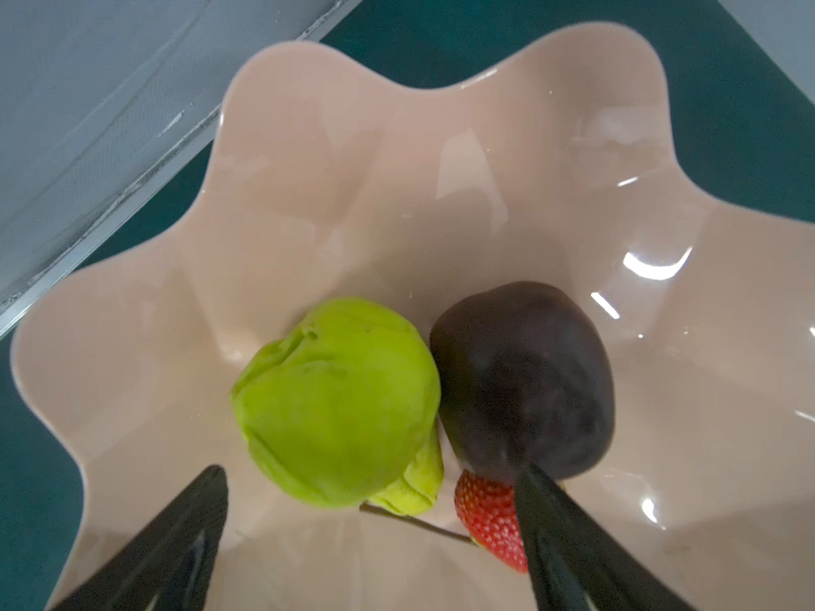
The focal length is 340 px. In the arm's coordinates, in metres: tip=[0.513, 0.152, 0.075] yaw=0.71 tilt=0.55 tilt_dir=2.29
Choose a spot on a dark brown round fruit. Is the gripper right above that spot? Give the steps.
Dark brown round fruit: at (518, 351)
Spot straight below the gripper: (367, 495)
Error right in the picture: about 0.045 m
Error up in the picture: about 0.037 m
Picture right, in the arm's axes = (cos(yaw), sin(yaw)) = (cos(0.71), sin(0.71)) = (0.758, 0.652)
Picture up, in the arm's axes = (-sin(yaw), cos(yaw)) = (-0.652, 0.758)
Move = error right * picture right + error up * picture up = 0.045 * (0.758, 0.652) + 0.037 * (-0.652, 0.758) = (0.010, 0.057) m
Goal = tip + move = (0.513, 0.152) + (0.010, 0.057) = (0.523, 0.209) m
Distance to move = sqrt(0.010^2 + 0.057^2) = 0.058 m
Lined up (within 0.02 m)? 0.058 >= 0.02, so no
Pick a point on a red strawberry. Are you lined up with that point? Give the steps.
Red strawberry: at (484, 499)
Spot straight below the gripper: (367, 495)
Error right in the picture: about 0.042 m
Error up in the picture: about -0.015 m
Picture right, in the arm's axes = (cos(yaw), sin(yaw)) = (cos(0.71), sin(0.71)) = (0.758, 0.652)
Picture up, in the arm's axes = (-sin(yaw), cos(yaw)) = (-0.652, 0.758)
Move = error right * picture right + error up * picture up = 0.042 * (0.758, 0.652) + (-0.015) * (-0.652, 0.758) = (0.042, 0.016) m
Goal = tip + move = (0.513, 0.152) + (0.042, 0.016) = (0.555, 0.168) m
Distance to move = sqrt(0.042^2 + 0.016^2) = 0.045 m
Lined up (within 0.02 m)? 0.045 >= 0.02, so no
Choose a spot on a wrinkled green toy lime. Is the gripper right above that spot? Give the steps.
Wrinkled green toy lime: at (335, 393)
Spot straight below the gripper: (367, 495)
Error right in the picture: about -0.008 m
Error up in the picture: about 0.027 m
Picture right, in the arm's axes = (cos(yaw), sin(yaw)) = (cos(0.71), sin(0.71)) = (0.758, 0.652)
Picture up, in the arm's axes = (-sin(yaw), cos(yaw)) = (-0.652, 0.758)
Move = error right * picture right + error up * picture up = -0.008 * (0.758, 0.652) + 0.027 * (-0.652, 0.758) = (-0.024, 0.015) m
Goal = tip + move = (0.513, 0.152) + (-0.024, 0.015) = (0.489, 0.167) m
Distance to move = sqrt((-0.024)^2 + 0.015^2) = 0.028 m
Lined up (within 0.02 m)? 0.028 >= 0.02, so no
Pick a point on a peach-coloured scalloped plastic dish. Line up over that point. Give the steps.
Peach-coloured scalloped plastic dish: at (382, 192)
Spot straight below the gripper: (367, 495)
Error right in the picture: about 0.007 m
Error up in the picture: about 0.092 m
Picture right, in the arm's axes = (cos(yaw), sin(yaw)) = (cos(0.71), sin(0.71)) = (0.758, 0.652)
Picture up, in the arm's axes = (-sin(yaw), cos(yaw)) = (-0.652, 0.758)
Move = error right * picture right + error up * picture up = 0.007 * (0.758, 0.652) + 0.092 * (-0.652, 0.758) = (-0.055, 0.074) m
Goal = tip + move = (0.513, 0.152) + (-0.055, 0.074) = (0.458, 0.226) m
Distance to move = sqrt((-0.055)^2 + 0.074^2) = 0.092 m
Lined up already (within 0.02 m)? 0.092 >= 0.02, so no
